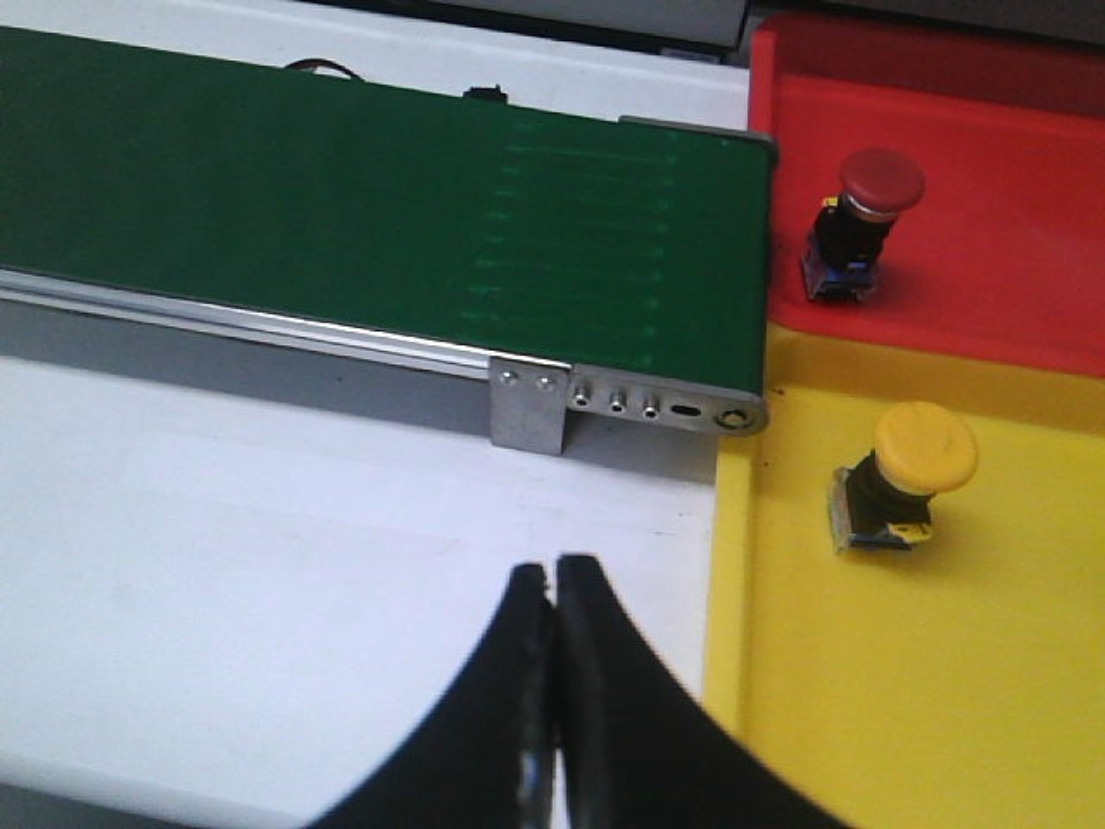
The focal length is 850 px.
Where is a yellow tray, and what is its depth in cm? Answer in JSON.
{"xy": [922, 686], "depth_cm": 34.4}
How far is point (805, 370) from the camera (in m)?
0.42
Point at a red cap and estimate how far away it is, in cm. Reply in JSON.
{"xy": [884, 182], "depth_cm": 39.0}
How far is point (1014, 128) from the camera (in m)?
0.54
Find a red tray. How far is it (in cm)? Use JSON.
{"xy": [995, 263], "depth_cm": 47.1}
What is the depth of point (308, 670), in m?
0.34
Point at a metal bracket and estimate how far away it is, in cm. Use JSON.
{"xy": [527, 387], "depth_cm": 35.3}
